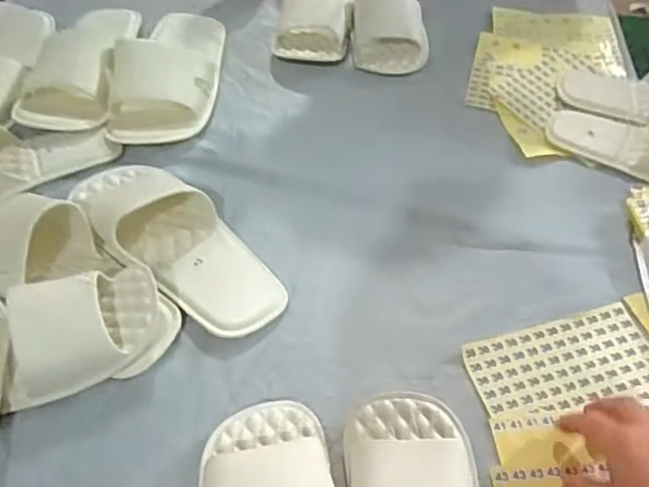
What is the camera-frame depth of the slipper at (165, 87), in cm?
74.5
